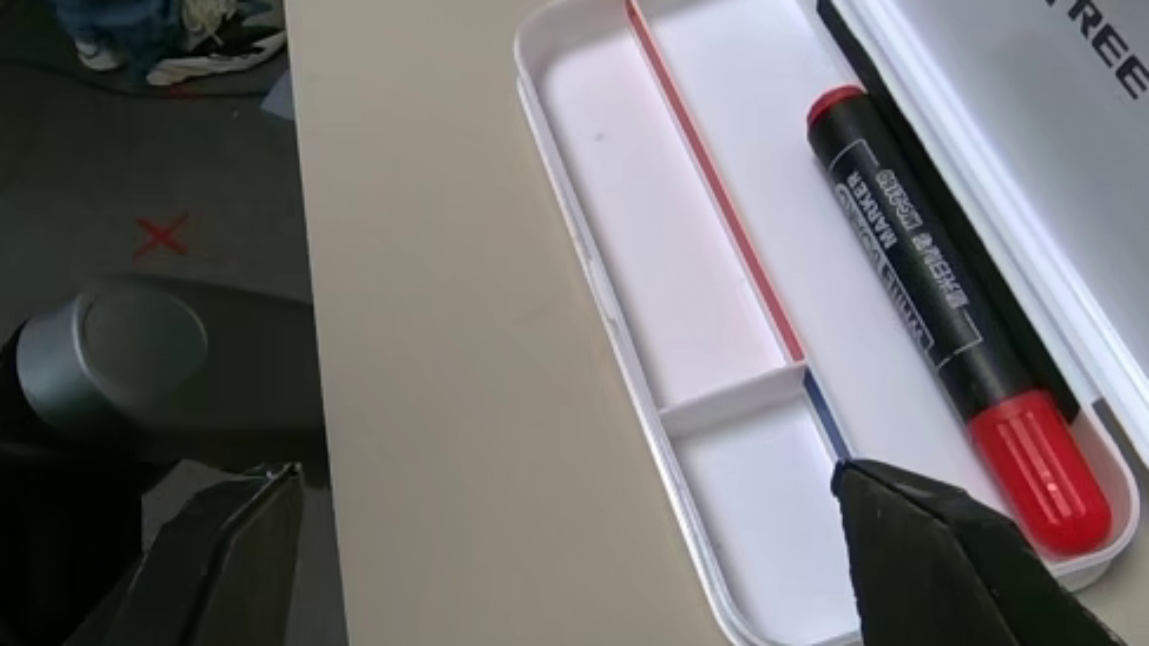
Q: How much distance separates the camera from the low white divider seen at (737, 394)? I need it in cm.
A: Roughly 21.1 cm
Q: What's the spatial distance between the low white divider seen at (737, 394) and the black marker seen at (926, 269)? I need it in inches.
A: Roughly 2.0 in
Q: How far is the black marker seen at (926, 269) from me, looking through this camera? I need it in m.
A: Roughly 0.207 m
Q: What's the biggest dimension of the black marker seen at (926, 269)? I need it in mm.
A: Roughly 123 mm
